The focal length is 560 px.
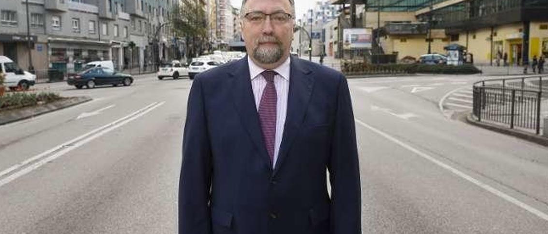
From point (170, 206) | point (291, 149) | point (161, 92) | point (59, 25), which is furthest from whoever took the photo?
point (59, 25)

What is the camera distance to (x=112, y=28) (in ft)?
220

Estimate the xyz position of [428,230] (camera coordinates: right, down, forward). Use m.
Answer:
(1.52, 1.11, 5.57)

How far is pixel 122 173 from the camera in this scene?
8538mm

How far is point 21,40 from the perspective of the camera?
46876mm

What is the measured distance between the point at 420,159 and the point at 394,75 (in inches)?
1517

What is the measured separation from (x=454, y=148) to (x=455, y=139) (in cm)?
161

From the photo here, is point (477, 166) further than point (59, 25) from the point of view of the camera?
No

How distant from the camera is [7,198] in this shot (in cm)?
701

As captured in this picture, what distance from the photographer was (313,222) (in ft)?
8.20

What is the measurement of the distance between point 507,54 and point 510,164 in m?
57.5

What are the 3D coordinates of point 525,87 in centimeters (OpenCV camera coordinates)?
(1226, -146, 2772)

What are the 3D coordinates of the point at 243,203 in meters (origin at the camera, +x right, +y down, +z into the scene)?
(-0.13, 0.38, 2.45)

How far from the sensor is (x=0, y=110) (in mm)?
18171

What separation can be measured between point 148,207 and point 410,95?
75.6 feet

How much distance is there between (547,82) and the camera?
32430 millimetres

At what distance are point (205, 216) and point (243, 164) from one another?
1.03 ft

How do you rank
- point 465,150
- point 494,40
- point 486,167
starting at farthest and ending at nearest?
1. point 494,40
2. point 465,150
3. point 486,167

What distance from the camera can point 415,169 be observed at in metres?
8.91

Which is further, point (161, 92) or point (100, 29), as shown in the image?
point (100, 29)

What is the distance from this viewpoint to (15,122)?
17.7 m

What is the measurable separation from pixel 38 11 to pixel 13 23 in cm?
436
